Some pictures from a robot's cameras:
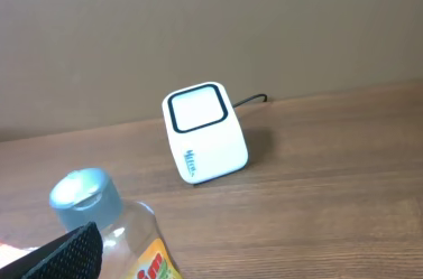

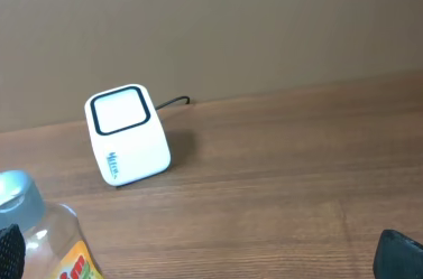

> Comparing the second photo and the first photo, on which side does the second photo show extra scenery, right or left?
right
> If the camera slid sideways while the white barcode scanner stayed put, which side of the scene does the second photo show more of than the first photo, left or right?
right
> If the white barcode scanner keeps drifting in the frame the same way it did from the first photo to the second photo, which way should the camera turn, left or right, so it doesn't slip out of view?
left
